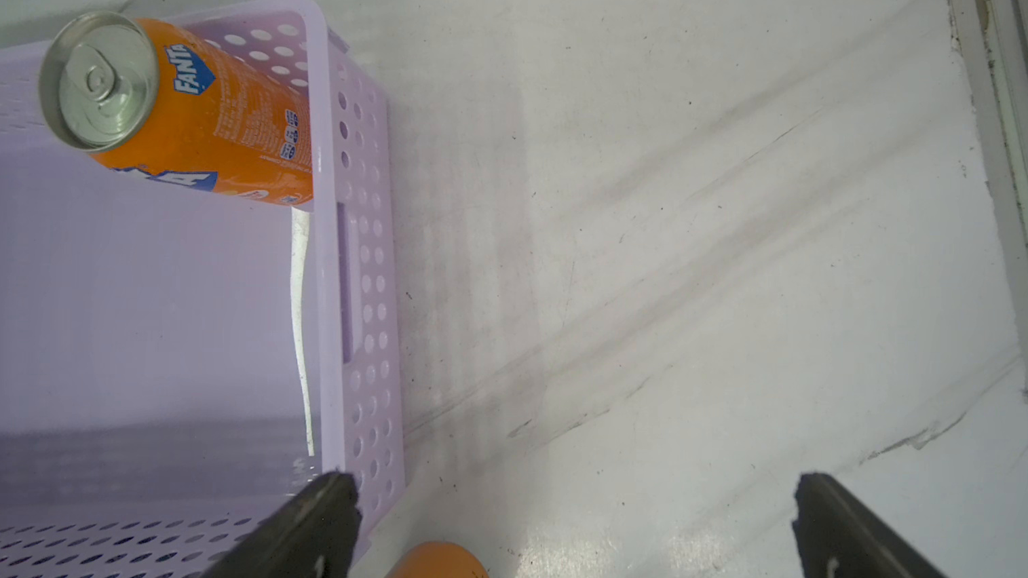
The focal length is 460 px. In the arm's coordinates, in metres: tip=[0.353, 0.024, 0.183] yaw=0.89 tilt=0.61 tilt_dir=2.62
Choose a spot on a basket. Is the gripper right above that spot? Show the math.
Basket: pixel (142, 307)
Where the gripper would land: (611, 377)
Offset right in the picture ≈ -0.310 m
Offset up in the picture ≈ 0.035 m
Picture right, in the arm's axes = (cos(yaw), sin(yaw)) = (cos(0.89), sin(0.89)) = (0.629, 0.777)
Picture up, in the arm's axes = (-sin(yaw), cos(yaw)) = (-0.777, 0.629)
Move = offset right * picture right + offset up * picture up = -0.310 * (0.629, 0.777) + 0.035 * (-0.777, 0.629) = (-0.222, -0.219) m
Goal = tip + move = (0.353, 0.024) + (-0.222, -0.219) = (0.131, -0.195) m
Length of the move = sqrt((-0.222)^2 + (-0.219)^2) = 0.312 m
Lined up (within 0.02 m)? 0.312 >= 0.02, so no
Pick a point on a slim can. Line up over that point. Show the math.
Slim can: pixel (152, 100)
Where the gripper would land: (611, 377)
Offset right in the picture ≈ -0.178 m
Offset up in the picture ≈ 0.112 m
Picture right, in the arm's axes = (cos(yaw), sin(yaw)) = (cos(0.89), sin(0.89)) = (0.629, 0.777)
Picture up, in the arm's axes = (-sin(yaw), cos(yaw)) = (-0.777, 0.629)
Move = offset right * picture right + offset up * picture up = -0.178 * (0.629, 0.777) + 0.112 * (-0.777, 0.629) = (-0.199, -0.068) m
Goal = tip + move = (0.353, 0.024) + (-0.199, -0.068) = (0.154, -0.044) m
Length of the move = sqrt((-0.199)^2 + (-0.068)^2) = 0.210 m
Lined up already (within 0.02 m)? 0.210 >= 0.02, so no
